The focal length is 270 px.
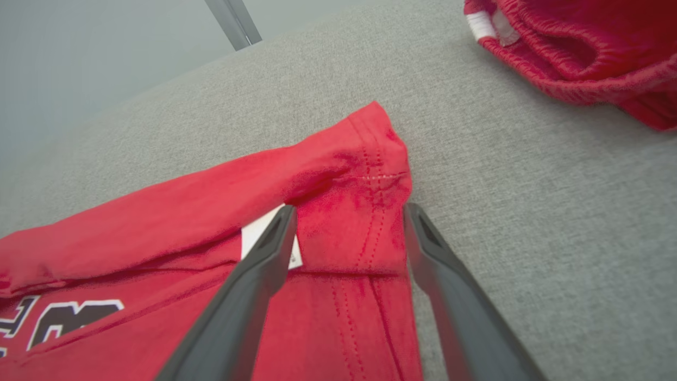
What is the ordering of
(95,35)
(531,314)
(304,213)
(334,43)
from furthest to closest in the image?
(95,35) > (334,43) > (304,213) > (531,314)

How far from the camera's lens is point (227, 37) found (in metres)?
0.64

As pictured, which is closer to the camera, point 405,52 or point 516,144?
point 516,144

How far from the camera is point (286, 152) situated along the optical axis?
15.6 centimetres

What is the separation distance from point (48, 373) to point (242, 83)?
24.0 cm

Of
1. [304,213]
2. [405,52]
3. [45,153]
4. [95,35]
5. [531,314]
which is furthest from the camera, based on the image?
[95,35]

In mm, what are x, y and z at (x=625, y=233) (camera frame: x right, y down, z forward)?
(107, 16, 95)

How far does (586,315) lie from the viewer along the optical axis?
8.7cm

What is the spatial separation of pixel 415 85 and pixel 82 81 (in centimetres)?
89.6

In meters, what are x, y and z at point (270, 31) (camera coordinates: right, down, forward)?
(-0.166, -0.386, 0.648)

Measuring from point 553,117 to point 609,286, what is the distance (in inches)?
3.20

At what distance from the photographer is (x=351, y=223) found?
0.12 metres

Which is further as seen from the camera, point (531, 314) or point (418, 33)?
point (418, 33)

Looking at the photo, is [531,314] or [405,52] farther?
[405,52]

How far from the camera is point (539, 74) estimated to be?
135mm

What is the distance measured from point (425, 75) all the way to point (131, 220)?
20.7 cm

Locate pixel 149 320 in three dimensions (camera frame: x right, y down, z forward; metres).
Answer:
(-0.091, 0.062, 0.127)

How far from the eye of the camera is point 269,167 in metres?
0.15

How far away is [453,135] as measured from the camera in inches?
5.56

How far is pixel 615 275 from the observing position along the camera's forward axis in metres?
0.09

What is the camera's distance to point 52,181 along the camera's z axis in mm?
269

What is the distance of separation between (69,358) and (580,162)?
261 millimetres

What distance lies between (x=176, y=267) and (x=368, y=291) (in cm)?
10.3
